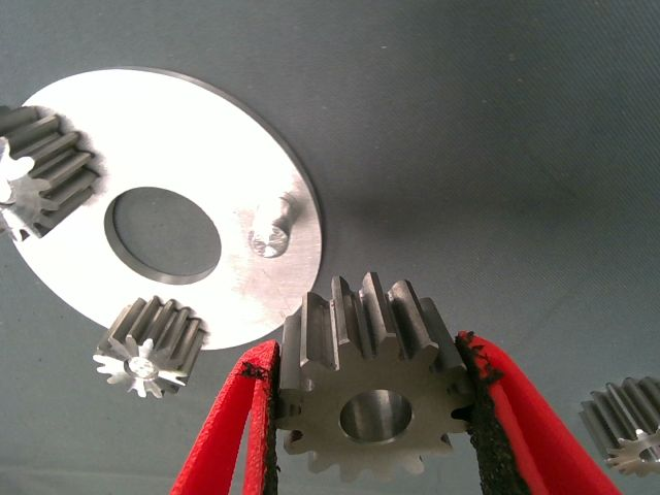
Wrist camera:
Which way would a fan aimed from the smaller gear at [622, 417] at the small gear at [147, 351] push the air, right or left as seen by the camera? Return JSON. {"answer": "left"}
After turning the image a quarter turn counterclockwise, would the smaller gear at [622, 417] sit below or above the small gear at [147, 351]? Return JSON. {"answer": "above"}
